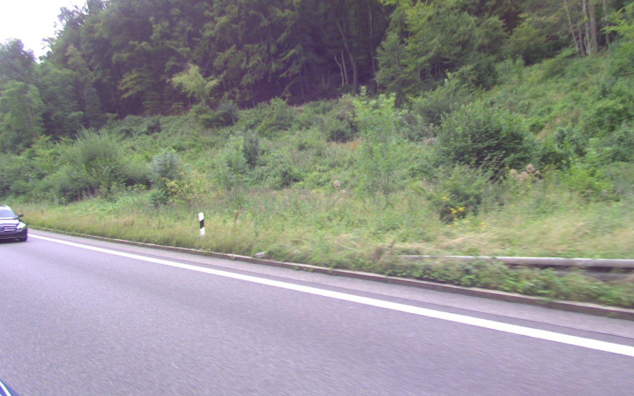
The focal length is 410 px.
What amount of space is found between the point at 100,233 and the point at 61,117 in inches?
2907

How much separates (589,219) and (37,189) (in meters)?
53.0

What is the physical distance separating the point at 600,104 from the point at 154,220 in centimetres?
3019

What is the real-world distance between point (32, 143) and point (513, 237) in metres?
81.3

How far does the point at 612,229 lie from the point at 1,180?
64.2m

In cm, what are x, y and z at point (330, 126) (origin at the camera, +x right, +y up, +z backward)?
(163, 824, -4873)

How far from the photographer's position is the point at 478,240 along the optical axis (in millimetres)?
7617

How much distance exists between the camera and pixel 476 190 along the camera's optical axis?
36.8 ft

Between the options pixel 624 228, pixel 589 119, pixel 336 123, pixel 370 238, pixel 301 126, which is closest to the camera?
pixel 624 228

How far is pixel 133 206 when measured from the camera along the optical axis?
24881 millimetres

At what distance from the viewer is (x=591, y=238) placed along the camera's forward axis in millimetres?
7251

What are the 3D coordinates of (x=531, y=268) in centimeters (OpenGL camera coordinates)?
(321, -102, -595)

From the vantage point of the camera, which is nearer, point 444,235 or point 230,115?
point 444,235

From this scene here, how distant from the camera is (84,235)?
1894cm

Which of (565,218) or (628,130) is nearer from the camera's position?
(565,218)

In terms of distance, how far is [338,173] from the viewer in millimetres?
32361

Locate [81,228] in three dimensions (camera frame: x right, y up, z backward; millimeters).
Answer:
(-10924, -1390, -19541)

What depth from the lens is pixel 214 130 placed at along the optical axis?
212 ft

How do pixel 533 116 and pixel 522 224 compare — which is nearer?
pixel 522 224

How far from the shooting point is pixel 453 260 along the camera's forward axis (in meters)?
6.66

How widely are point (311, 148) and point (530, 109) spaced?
805 inches

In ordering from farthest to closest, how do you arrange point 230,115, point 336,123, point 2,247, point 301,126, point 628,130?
point 230,115
point 301,126
point 336,123
point 628,130
point 2,247

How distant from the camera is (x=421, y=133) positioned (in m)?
35.7
